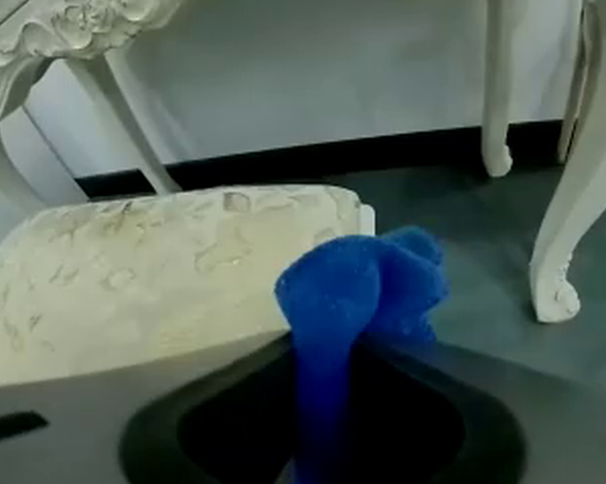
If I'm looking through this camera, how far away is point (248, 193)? approx. 7.1 inches
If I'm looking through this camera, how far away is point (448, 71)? approx. 21.7 inches
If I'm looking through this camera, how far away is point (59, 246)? approx. 7.8 inches
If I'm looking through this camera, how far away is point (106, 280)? approx. 6.4 inches
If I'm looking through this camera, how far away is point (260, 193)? approx. 7.0 inches
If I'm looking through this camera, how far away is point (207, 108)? approx. 29.3 inches
